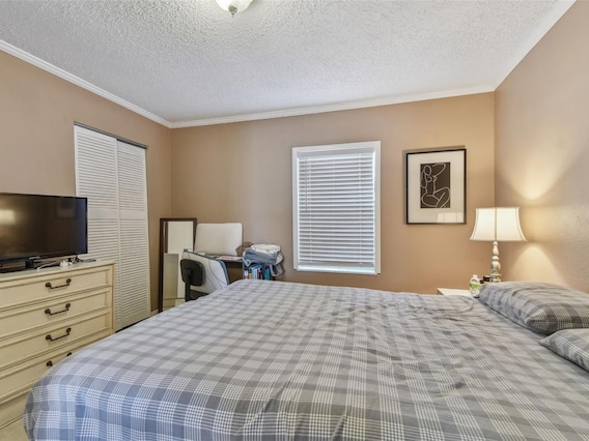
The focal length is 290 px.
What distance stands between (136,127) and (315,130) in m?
2.17

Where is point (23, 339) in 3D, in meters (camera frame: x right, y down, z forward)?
(-1.81, 0.79, 1.82)

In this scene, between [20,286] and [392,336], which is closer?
[392,336]

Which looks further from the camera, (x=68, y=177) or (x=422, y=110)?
(x=422, y=110)

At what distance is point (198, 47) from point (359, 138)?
6.28 feet

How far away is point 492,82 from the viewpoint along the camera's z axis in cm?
288

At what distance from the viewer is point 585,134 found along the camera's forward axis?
5.59 feet

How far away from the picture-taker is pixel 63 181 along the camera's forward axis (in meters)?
2.54

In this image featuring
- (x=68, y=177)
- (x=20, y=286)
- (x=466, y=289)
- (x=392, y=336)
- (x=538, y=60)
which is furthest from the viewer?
(x=466, y=289)

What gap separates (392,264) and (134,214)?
3.07 metres

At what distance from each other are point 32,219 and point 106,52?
1429 mm

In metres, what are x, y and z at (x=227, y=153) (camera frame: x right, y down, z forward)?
(-0.89, -0.89, 3.74)

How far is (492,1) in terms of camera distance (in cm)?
183

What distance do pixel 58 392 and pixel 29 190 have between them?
6.76 ft

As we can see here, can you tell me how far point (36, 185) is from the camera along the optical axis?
231 centimetres

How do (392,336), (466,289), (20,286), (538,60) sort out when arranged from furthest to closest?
1. (466,289)
2. (538,60)
3. (20,286)
4. (392,336)

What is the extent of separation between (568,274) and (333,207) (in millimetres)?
2069

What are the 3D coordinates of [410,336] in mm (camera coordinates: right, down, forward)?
(545, 553, 1381)

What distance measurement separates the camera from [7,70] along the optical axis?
2.12 meters

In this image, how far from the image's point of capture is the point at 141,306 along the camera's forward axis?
343cm

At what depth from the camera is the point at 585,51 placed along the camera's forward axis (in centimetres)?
170

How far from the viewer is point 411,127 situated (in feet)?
10.4
